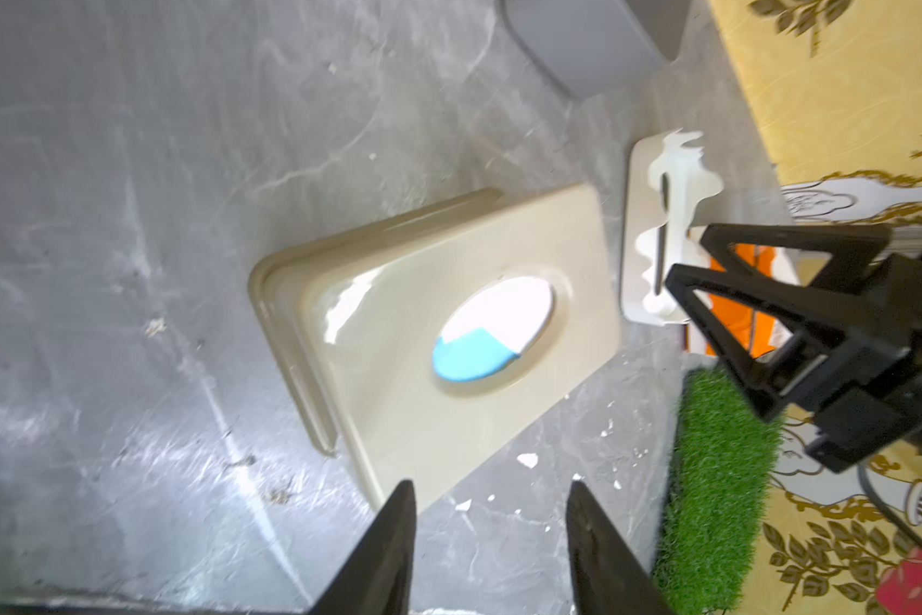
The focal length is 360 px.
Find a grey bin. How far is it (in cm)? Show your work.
Location: (601, 30)
Edge pixels: (519, 39), (681, 39)
Size in pixels = 681 - 519 = 162 px
Actual size: about 12.3 cm
Distance from the camera = focal length * actual size / size in pixels = 360 * 12.3 / 162 = 27.3 cm
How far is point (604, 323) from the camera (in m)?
0.235
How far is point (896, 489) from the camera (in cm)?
57.8
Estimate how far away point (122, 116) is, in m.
0.168
